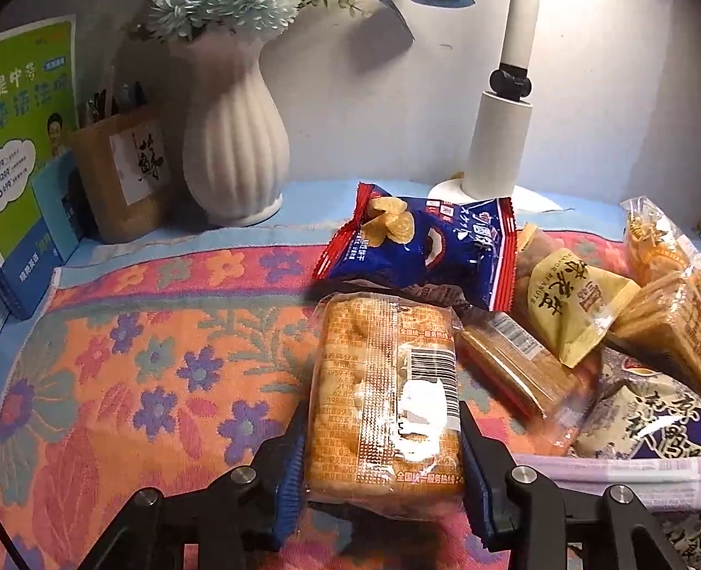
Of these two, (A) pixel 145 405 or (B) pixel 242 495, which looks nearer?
(B) pixel 242 495

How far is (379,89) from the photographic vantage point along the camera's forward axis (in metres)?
0.292

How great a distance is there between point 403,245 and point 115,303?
0.189 meters

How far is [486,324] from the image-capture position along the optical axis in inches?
6.54

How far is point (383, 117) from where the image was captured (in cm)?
31.2

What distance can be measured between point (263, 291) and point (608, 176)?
448 millimetres

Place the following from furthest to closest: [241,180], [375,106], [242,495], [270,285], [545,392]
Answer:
[375,106], [241,180], [270,285], [545,392], [242,495]

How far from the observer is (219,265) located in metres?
0.210

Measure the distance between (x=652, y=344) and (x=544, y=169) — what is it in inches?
11.77

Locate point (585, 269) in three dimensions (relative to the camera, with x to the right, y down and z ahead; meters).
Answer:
(0.124, -0.012, 0.148)

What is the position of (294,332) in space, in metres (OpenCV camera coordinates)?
(-0.030, 0.025, 0.176)

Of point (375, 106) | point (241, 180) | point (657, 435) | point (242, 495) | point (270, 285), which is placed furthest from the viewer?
point (375, 106)

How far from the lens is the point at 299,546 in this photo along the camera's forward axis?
97mm

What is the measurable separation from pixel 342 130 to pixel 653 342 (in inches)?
12.42

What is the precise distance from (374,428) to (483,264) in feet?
0.370

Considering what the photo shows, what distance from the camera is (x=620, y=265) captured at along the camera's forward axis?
218 millimetres

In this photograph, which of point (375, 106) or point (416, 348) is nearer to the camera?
point (416, 348)

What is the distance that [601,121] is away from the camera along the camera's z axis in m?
0.294

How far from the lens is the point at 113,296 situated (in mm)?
192

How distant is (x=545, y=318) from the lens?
0.160 meters

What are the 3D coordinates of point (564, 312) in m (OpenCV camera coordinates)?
(0.114, 0.012, 0.154)

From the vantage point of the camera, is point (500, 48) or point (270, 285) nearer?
point (270, 285)

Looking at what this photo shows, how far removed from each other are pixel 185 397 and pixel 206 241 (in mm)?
120
